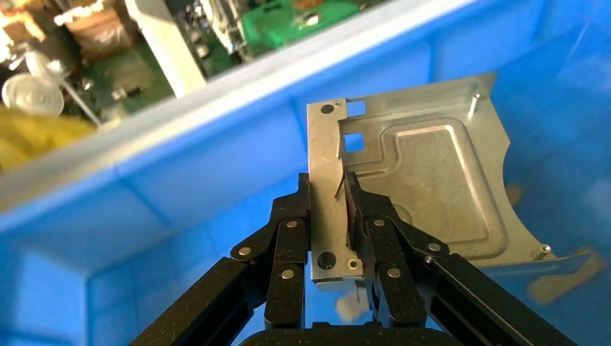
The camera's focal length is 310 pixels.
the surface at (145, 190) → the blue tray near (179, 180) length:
2.7 cm.
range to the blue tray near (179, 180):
25.1 cm.
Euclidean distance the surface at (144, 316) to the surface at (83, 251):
7.6 cm.
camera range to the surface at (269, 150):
27.1 cm.
